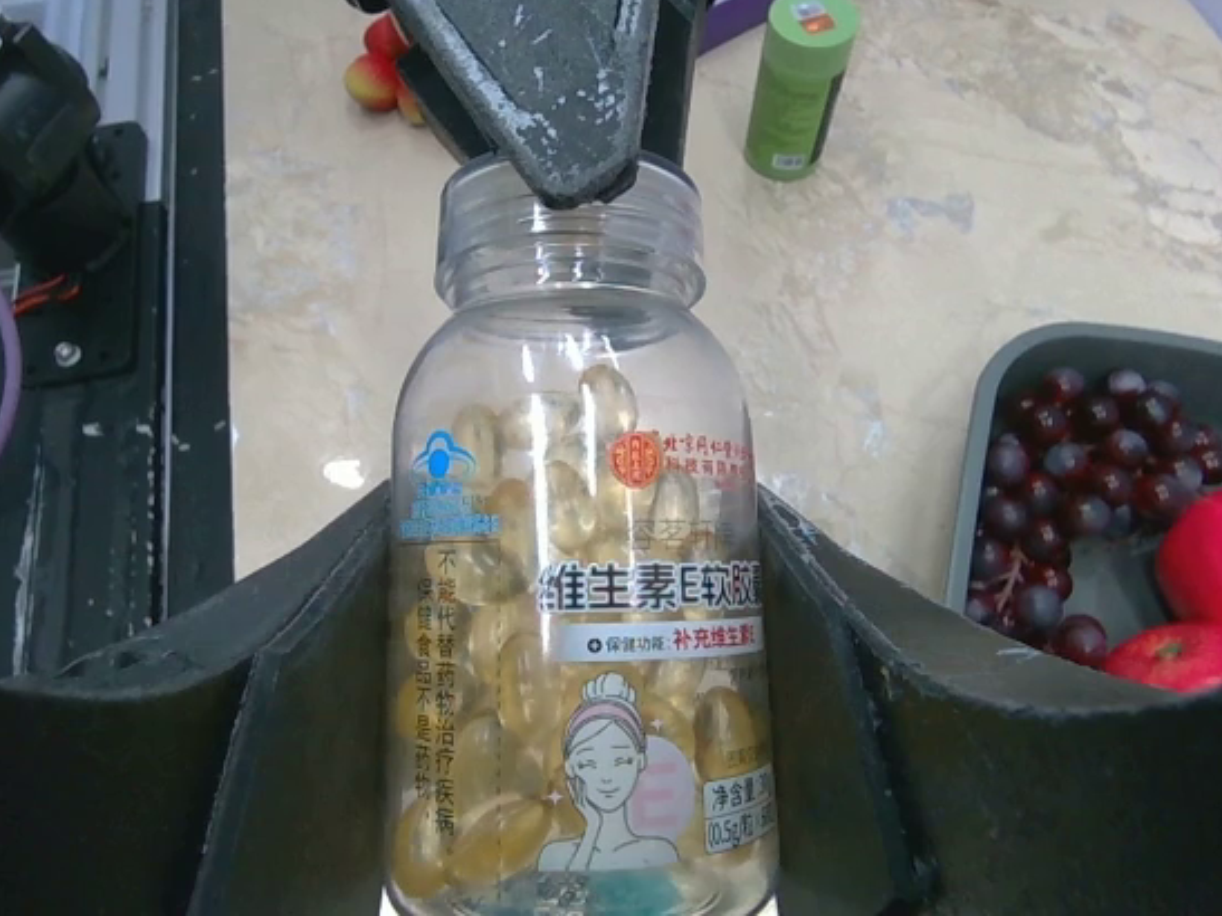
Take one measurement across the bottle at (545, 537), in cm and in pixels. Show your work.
Physical size ≈ 4.5 cm
Edge pixels: (394, 537), (753, 537)
Size in the image = 753 - 394 = 359 px
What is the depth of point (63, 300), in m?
0.52
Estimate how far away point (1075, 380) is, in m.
0.43
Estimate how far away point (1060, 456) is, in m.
0.41
